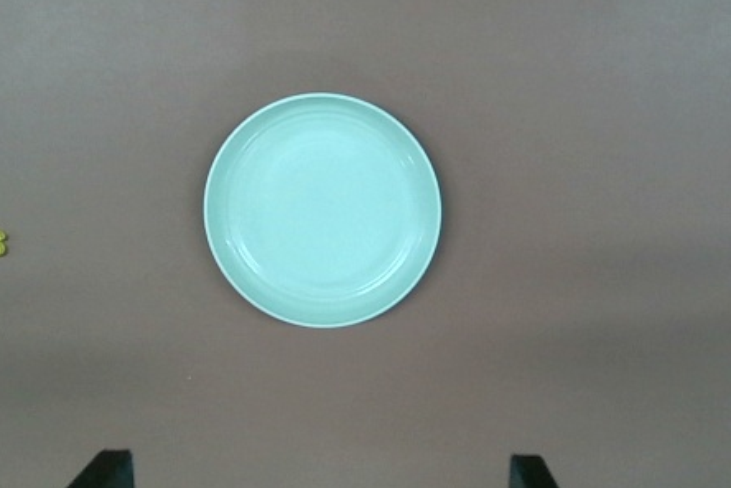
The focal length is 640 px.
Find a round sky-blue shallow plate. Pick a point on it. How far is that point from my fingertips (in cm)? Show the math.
Where the fingertips would meet: pixel (327, 469), depth ~ 16.4 cm
Round sky-blue shallow plate: pixel (323, 201), depth ~ 55.0 cm
Forward = object depth - fingertip depth = 55.0 - 16.4 = 38.6 cm
Right of the fingertips ~ -2.9 cm
Down from the fingertips ~ -9.0 cm
Distance = sqrt(forward**2 + right**2 + down**2) = sqrt(38.6**2 + (-2.9)**2 + (-9.0)**2) = 39.7 cm
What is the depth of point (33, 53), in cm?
53.5
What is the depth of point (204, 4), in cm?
52.6
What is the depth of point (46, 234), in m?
0.565
